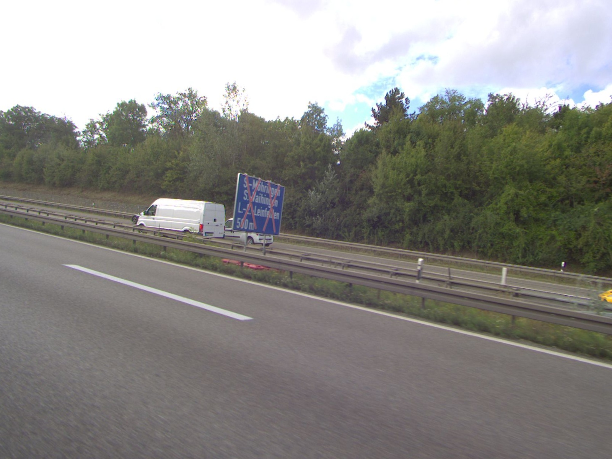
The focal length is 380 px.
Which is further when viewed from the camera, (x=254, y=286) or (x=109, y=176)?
(x=109, y=176)

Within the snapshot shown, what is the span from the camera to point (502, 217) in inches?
1105

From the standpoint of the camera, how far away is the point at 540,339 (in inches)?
294

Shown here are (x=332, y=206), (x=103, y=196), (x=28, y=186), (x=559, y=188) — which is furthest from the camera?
(x=28, y=186)

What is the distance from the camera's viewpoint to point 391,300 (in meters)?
9.76

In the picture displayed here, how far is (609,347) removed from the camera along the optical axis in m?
7.06

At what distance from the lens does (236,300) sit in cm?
777

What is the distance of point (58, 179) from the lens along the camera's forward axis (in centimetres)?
5888

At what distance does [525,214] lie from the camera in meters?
27.0

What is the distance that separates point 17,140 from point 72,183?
35.9 metres

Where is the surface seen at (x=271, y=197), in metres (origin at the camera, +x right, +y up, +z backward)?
(-1.34, 1.19, -15.09)

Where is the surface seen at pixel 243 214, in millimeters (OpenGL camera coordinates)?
(-2256, 534, -13876)

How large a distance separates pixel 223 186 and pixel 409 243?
2053 cm

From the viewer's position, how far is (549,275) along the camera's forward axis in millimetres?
25015

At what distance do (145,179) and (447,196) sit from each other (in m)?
36.1

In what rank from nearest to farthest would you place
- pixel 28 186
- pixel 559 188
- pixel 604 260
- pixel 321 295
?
pixel 321 295 < pixel 604 260 < pixel 559 188 < pixel 28 186

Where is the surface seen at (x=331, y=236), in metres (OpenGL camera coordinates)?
(2.25, -0.60, -32.95)

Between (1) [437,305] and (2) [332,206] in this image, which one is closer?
(1) [437,305]

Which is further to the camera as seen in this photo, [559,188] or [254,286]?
[559,188]

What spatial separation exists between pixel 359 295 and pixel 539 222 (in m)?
23.7

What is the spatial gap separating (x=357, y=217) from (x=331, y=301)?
24.7 m

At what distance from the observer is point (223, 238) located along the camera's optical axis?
22.3 m

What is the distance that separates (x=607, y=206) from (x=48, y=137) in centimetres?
8740
